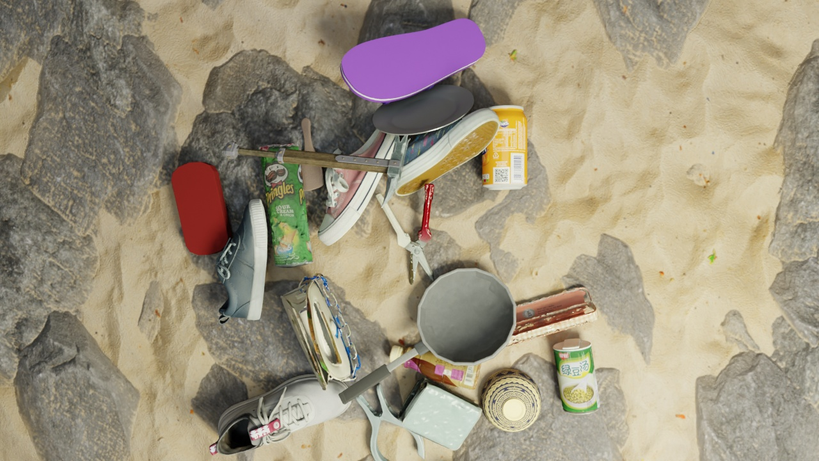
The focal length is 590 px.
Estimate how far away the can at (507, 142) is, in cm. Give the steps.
Edges: (504, 105), (504, 189)
Real size across the view ≈ 15.0 cm
Size in pixels = 189 - 105 = 84 px
Distance = focal length * real size / size in pixels = 590 * 15.0 / 84 = 105.4 cm
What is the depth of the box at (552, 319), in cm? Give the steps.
Edges: (512, 332), (596, 307)
Real size across the view ≈ 15.8 cm
Size in pixels = sqrt((596 - 512)^2 + (332 - 307)^2) = 88 px
Distance = focal length * real size / size in pixels = 590 * 15.8 / 88 = 105.9 cm
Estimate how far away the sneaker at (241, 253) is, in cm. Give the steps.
Edges: (251, 199), (246, 319)
Real size across the view ≈ 21.8 cm
Size in pixels = sqrt((251 - 246)^2 + (319 - 199)^2) = 120 px
Distance = focal length * real size / size in pixels = 590 * 21.8 / 120 = 107.2 cm
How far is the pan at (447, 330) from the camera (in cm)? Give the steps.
Edges: (340, 393), (507, 344)
Real size across the view ≈ 31.2 cm
Size in pixels = sqrt((507 - 340)^2 + (393 - 344)^2) = 174 px
Distance = focal length * real size / size in pixels = 590 * 31.2 / 174 = 105.8 cm
